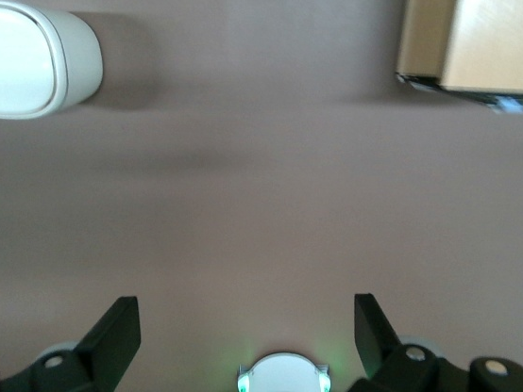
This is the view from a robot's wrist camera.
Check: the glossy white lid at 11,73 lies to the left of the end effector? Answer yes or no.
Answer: yes
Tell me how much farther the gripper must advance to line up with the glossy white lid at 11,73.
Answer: 10.6 in
